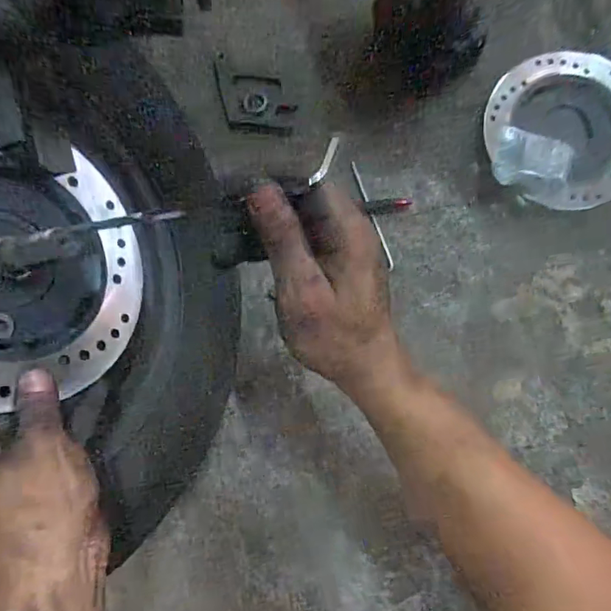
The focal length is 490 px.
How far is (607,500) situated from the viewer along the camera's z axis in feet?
1.443

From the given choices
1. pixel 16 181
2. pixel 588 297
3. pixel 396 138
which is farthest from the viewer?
pixel 396 138

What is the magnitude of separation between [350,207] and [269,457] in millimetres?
355

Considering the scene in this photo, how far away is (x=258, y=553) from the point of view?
1.654 ft

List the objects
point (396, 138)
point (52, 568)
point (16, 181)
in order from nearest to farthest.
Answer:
point (52, 568)
point (16, 181)
point (396, 138)

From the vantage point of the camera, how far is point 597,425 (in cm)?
46.1

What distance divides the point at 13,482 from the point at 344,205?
0.207m

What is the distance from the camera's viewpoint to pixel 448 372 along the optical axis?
19.45 inches

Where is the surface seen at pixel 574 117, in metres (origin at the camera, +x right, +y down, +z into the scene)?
(0.287, -0.200, 0.515)

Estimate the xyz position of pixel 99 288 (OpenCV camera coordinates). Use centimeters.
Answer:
(-14.1, -1.1, 34.4)

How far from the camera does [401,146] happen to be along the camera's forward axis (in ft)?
1.772

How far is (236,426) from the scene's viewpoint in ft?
1.726

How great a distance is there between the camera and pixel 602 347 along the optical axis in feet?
1.545

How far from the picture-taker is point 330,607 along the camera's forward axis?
48.4 cm

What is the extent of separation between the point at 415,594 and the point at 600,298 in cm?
35.1

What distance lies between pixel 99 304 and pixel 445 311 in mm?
334

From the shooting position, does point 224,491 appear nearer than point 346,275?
No

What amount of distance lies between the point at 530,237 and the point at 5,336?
0.468m

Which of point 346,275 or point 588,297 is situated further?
point 588,297

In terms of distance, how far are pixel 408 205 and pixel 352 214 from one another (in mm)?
305

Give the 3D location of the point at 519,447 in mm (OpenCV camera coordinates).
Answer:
(215, 143, 469)

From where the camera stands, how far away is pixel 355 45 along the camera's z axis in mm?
563

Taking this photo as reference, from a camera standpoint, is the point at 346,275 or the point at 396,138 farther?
the point at 396,138
